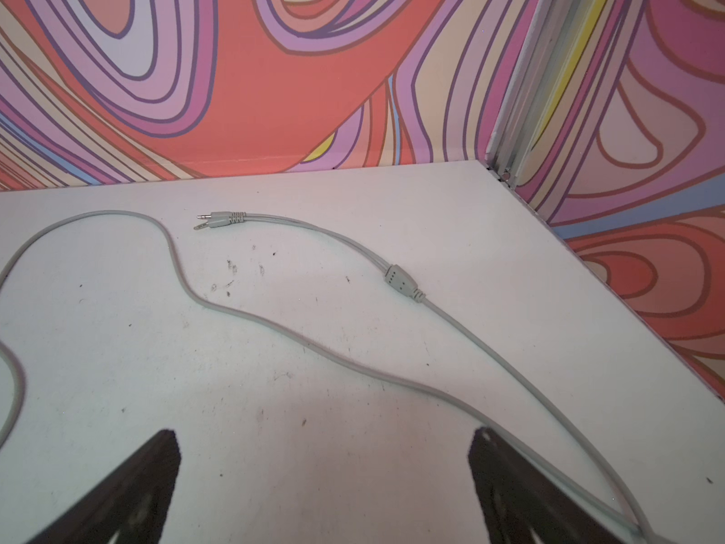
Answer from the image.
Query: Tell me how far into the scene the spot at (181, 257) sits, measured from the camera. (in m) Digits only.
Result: 0.256
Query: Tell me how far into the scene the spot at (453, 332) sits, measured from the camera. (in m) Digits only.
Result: 0.227
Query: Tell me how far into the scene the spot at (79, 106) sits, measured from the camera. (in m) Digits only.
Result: 0.310
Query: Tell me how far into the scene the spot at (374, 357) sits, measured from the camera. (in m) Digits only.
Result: 0.206
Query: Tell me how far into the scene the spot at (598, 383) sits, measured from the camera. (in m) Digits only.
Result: 0.210
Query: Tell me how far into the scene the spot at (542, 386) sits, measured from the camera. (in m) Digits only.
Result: 0.205
